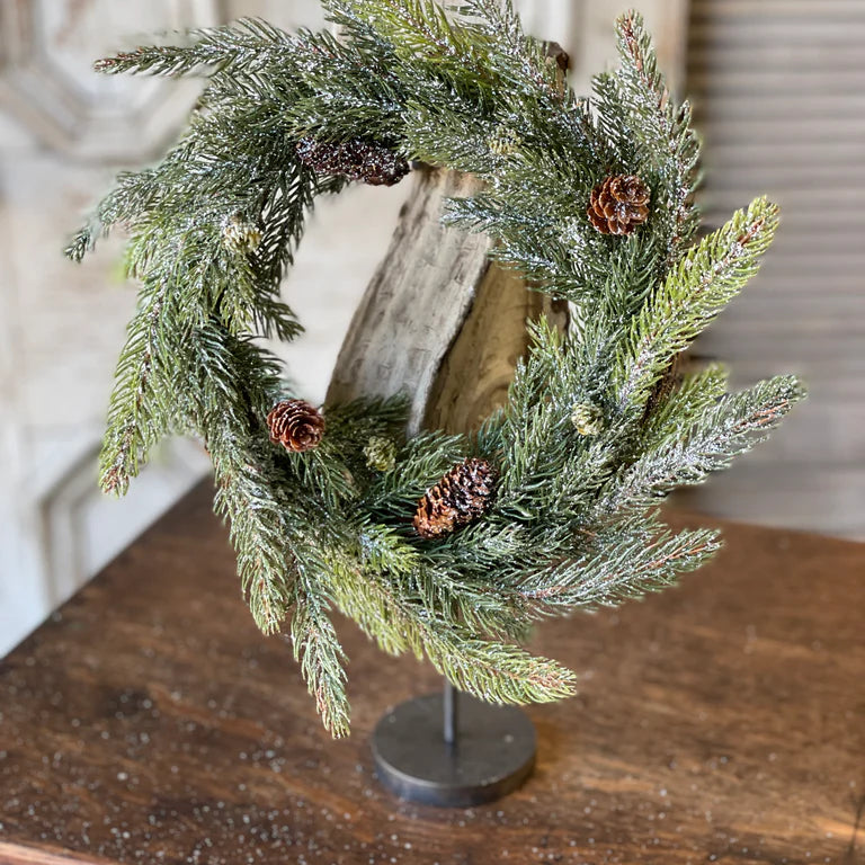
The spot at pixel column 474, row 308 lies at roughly 89.7 cm from the camera.
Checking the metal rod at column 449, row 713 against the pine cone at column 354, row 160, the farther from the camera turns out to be the metal rod.
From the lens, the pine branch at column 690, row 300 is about 77.9 cm away.
